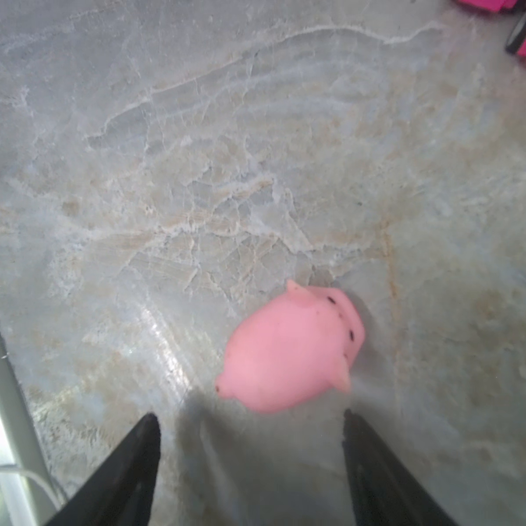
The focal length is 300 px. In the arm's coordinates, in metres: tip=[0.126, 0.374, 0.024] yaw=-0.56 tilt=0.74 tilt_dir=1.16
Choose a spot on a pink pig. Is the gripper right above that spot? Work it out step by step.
Pink pig: pixel (293, 349)
Spot straight below the gripper: (252, 421)
Gap right in the image ≈ 0.015 m
Gap up in the image ≈ 0.023 m
Image right, in the arm's axes = (cos(yaw), sin(yaw)) = (cos(-0.56), sin(-0.56)) = (0.847, -0.531)
Image up, in the arm's axes = (-sin(yaw), cos(yaw)) = (0.531, 0.847)
Move = gap right * image right + gap up * image up = 0.015 * (0.847, -0.531) + 0.023 * (0.531, 0.847) = (0.025, 0.012) m
Target = tip + move = (0.126, 0.374) + (0.025, 0.012) = (0.151, 0.386) m
Distance to move = sqrt(0.025^2 + 0.012^2) = 0.028 m
Lined up (within 0.02 m)? 0.028 >= 0.02, so no
